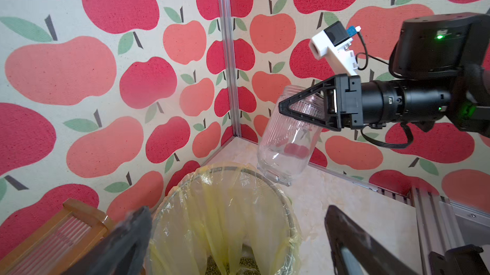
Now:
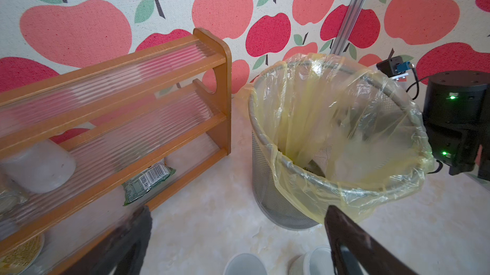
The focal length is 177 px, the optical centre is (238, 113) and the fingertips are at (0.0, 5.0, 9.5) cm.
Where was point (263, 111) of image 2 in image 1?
[171, 252]
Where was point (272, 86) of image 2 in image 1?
[171, 218]
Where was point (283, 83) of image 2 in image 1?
[182, 206]
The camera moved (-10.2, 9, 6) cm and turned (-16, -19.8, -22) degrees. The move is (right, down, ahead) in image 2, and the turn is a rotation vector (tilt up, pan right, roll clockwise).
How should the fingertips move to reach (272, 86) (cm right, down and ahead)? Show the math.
Match in image 1: (171, 218)
Lens distortion: small
With the camera's turn undone = (171, 218) rotated by (16, 19.8, 22) degrees = (218, 139)
Disparity in x = 218 − 272 = -54 px
Pixels from centre = 218 − 238 = -20 px
Depth = (focal length × move right − pixels from centre × move ahead) / disparity = (177 × (-10.2) − (-20) × 6) / (-54) = (-1805.4 − (-120)) / (-54) = -1685.4 / (-54) = 31.2 cm
Right of the camera ≈ 5.9 cm
Down from the camera ≈ -4.6 cm
From the fingertips = (right, down, depth) − fingertips = (5.9, -4.6, 31.2) − (0.0, 5.0, 9.5) = (5.9, -9.6, 21.7) cm
Is that point where the fingertips would close? no
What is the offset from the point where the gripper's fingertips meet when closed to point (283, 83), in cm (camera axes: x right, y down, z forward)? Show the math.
Match in image 1: (182, 206)
Lens distortion: small
With the camera's turn undone = (182, 206) rotated by (16, 19.8, 22) degrees = (228, 134)
Disparity in x = 228 − 283 = -55 px
Pixels from centre = 228 − 238 = -10 px
Depth = (focal length × move right − pixels from centre × move ahead) / disparity = (177 × (-10.2) − (-10) × 6) / (-55) = (-1805.4 − (-60)) / (-55) = -1745.4 / (-55) = 31.7 cm
Right of the camera ≈ 8.0 cm
Down from the camera ≈ -5.1 cm
From the fingertips = (right, down, depth) − fingertips = (8.0, -5.1, 31.7) − (0.0, 5.0, 9.5) = (8.0, -10.1, 22.2) cm
Is that point where the fingertips would close? no
